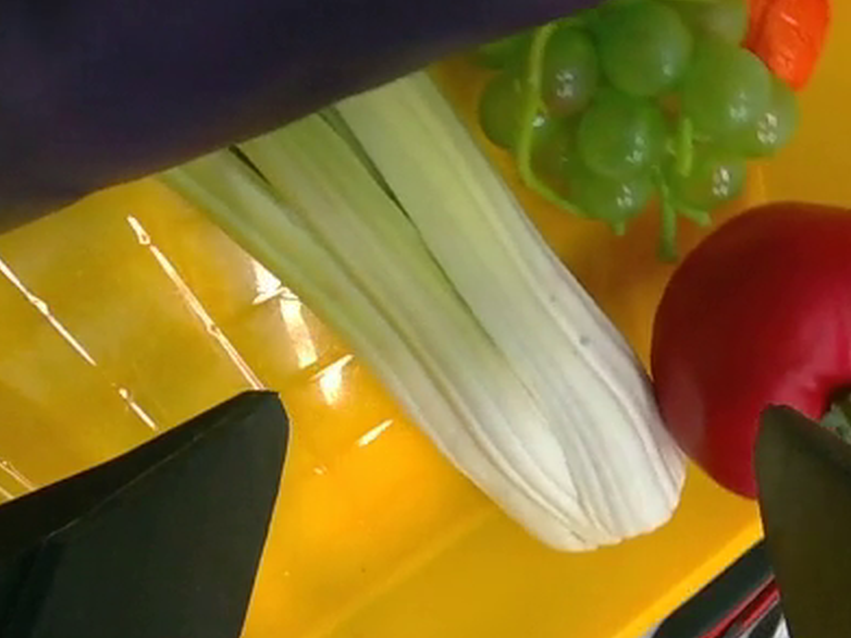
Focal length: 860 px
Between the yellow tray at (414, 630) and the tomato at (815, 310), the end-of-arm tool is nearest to the tomato.
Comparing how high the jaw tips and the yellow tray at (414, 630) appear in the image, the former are higher.
